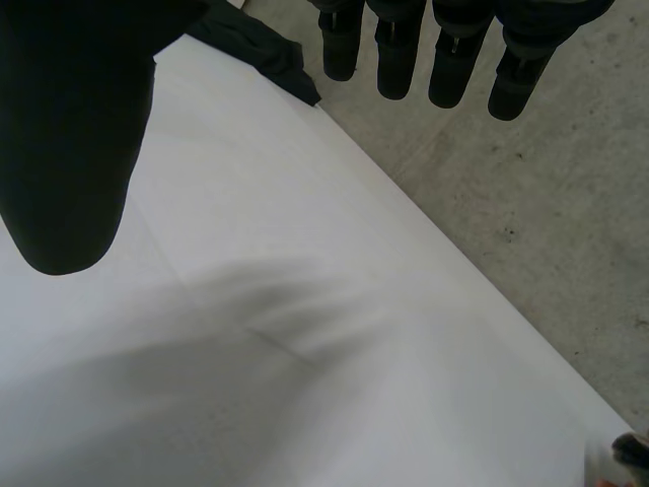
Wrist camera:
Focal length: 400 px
Q1. By what amount is the spot at (175, 62) deeper than the spot at (68, 440)? (in cm) A rough figure will do.
A1. ~33 cm

Q2. Which has the larger depth value, the spot at (443, 339) or the spot at (591, 402)?
A2. the spot at (591, 402)

Q3. If you measured straight from the spot at (198, 75) to the spot at (626, 21) with a ruler, what would you get? (in cm) A rough figure will do.
A3. ~57 cm

Q4. Find which of the spot at (198, 75) and the spot at (474, 118) lies farther from the camera.
A4. the spot at (474, 118)

Q5. How far are the spot at (474, 118) and the spot at (443, 339) from each other? (in cm) A rough figure will do.
A5. ~43 cm

Q6. Estimate, in the real 3D scene, the distance from the spot at (175, 62) to the spot at (68, 440). (in cm) A rough figure will do.
A6. ~43 cm

Q7. What distance separates the spot at (626, 21) from the camera? (in cm) A rough figure will do.
A7. ~53 cm

